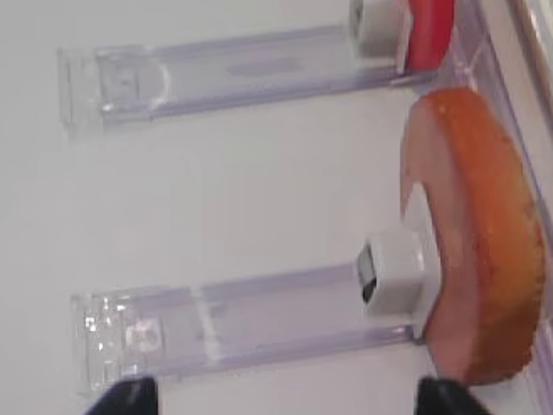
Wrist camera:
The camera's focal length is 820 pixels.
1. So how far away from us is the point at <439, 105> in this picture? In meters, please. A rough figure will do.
about 0.25 m
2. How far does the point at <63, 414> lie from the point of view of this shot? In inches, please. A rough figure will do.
about 12 in
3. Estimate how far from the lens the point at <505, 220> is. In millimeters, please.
about 222 mm
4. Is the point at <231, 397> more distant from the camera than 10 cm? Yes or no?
yes
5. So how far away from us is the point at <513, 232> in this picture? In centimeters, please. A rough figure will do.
about 22 cm
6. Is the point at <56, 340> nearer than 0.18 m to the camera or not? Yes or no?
no
